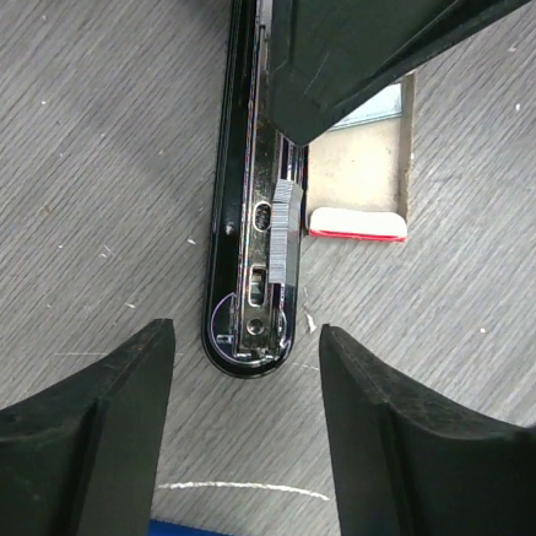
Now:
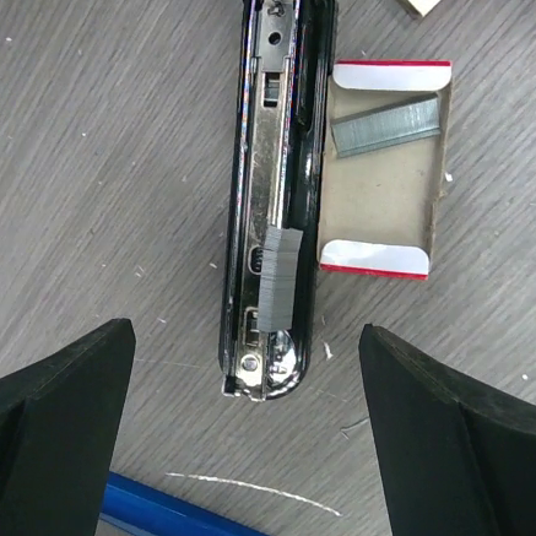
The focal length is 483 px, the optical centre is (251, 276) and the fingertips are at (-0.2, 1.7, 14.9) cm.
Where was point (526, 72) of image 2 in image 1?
[464, 73]
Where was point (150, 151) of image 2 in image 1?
[123, 123]
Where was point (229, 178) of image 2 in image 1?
[213, 150]
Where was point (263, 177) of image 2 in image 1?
[266, 135]
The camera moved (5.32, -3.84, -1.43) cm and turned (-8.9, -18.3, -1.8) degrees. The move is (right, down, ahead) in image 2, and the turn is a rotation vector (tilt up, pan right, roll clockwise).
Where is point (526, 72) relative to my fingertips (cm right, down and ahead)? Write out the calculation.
Same point in image 1: (464, 73)
Lens distortion: small
With the camera's turn undone = (464, 73) rotated by (8.9, 18.3, 1.8) degrees = (735, -78)
Shift in x = 735 − 526 = 209 px
Pixels from centre = 735 − 251 = 484 px
Depth = (focal length × move right − pixels from centre × move ahead) / shift = (483 × 5.32 − 484 × (-1.43)) / 209 = (2569.56 − (-692.12)) / 209 = 3261.68 / 209 = 15.6 cm
Right of the camera ≈ 9.0 cm
Down from the camera ≈ -6.7 cm
From the fingertips = (right, down, depth) − fingertips = (9.0, -6.7, 15.6) − (-0.2, 1.7, 14.9) = (9.2, -8.4, 0.7) cm
Is that point where the fingertips would close? no
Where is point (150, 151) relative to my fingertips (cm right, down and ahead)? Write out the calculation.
Same point in image 1: (123, 123)
Lens distortion: small
With the camera's turn undone = (123, 123) rotated by (8.9, 18.3, 1.8) degrees = (284, 40)
Shift in x = 284 − 150 = 134 px
Pixels from centre = 284 − 251 = 33 px
Depth = (focal length × move right − pixels from centre × move ahead) / shift = (483 × 5.32 − 33 × (-1.43)) / 134 = (2569.56 − (-47.19)) / 134 = 2616.75 / 134 = 19.5 cm
Right of the camera = (x − centre x) × depth / focal length = (150 − 251) × 19.5 / 483 = -4.1 cm
Down from the camera = (y − centre y) × depth / focal length = (151 − 276) × 19.5 / 483 = -5.0 cm
From the fingertips = (right, down, depth) − fingertips = (-4.1, -5.0, 19.5) − (-0.2, 1.7, 14.9) = (-3.9, -6.7, 4.6) cm
Is that point where the fingertips would close? no
